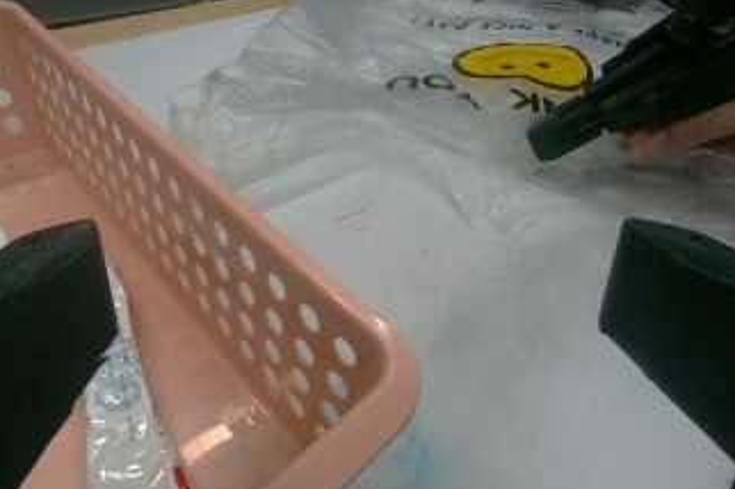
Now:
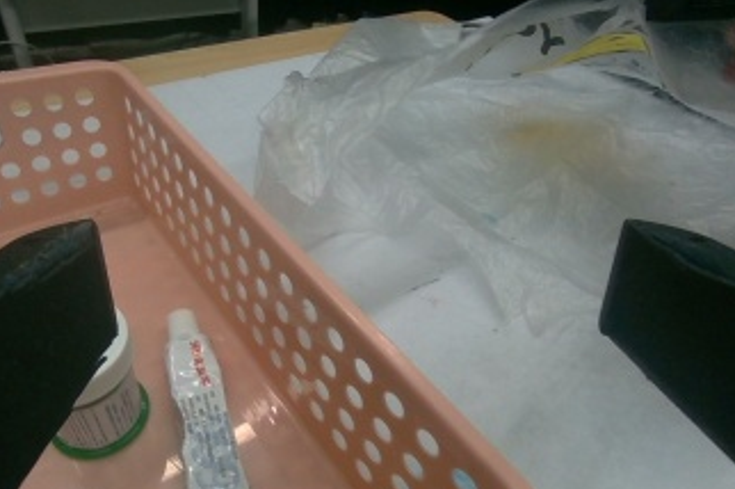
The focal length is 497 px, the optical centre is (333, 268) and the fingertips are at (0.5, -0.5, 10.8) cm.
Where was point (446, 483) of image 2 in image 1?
[333, 360]
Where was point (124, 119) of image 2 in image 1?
[25, 63]
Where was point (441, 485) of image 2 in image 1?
[329, 364]
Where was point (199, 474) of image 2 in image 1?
[99, 392]
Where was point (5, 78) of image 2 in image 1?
out of view
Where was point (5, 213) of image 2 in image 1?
out of view
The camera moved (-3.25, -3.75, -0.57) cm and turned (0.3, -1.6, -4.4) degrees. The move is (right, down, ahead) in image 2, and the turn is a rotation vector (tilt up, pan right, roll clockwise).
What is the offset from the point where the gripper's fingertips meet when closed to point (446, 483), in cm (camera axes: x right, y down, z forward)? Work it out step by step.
In image 1: (333, 360)
Lens distortion: small
Corrected for the turn = (333, 360) rotated by (-0.3, 1.6, 4.4) degrees = (340, 363)
Shift in y = 363 − 483 = -120 px
Pixels from centre = 363 − 268 = 95 px
Depth = (focal length × move down − pixels from centre × move ahead) / shift = (497 × (-3.75) − 95 × (-0.57)) / (-120) = (-1863.75 − (-54.15)) / (-120) = -1809.6 / (-120) = 15.1 cm
Right of the camera = (x − centre x) × depth / focal length = (446 − 333) × 15.1 / 497 = 3.4 cm
Down from the camera = (y − centre y) × depth / focal length = (483 − 268) × 15.1 / 497 = 6.5 cm
From the fingertips = (right, down, depth) − fingertips = (3.4, 6.5, 15.1) − (0.5, -0.5, 10.8) = (2.9, 7.0, 4.3) cm
Would closing now pinch that exact spot? no
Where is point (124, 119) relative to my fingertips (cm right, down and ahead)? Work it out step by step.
In image 1: (25, 63)
Lens distortion: small
Corrected for the turn = (25, 63) rotated by (-0.3, 1.6, 4.4) degrees = (61, 47)
Shift in y = 47 − 119 = -72 px
Pixels from centre = 47 − 268 = -221 px
Depth = (focal length × move down − pixels from centre × move ahead) / shift = (497 × (-3.75) − (-221) × (-0.57)) / (-72) = (-1863.75 − 125.97) / (-72) = -1989.72 / (-72) = 27.6 cm
Right of the camera = (x − centre x) × depth / focal length = (124 − 333) × 27.6 / 497 = -11.6 cm
Down from the camera = (y − centre y) × depth / focal length = (119 − 268) × 27.6 / 497 = -8.3 cm
From the fingertips = (right, down, depth) − fingertips = (-11.6, -8.3, 27.6) − (0.5, -0.5, 10.8) = (-12.1, -7.8, 16.8) cm
Would closing now pinch that exact spot? no
